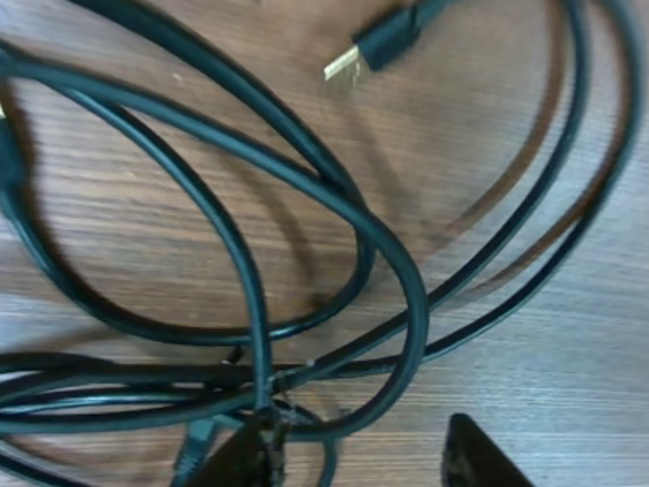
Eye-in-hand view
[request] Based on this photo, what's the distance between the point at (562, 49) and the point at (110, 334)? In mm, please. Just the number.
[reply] 185
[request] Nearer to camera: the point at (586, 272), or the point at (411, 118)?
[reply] point at (411, 118)
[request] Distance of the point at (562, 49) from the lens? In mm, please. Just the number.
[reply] 180
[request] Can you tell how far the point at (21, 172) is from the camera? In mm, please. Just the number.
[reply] 156
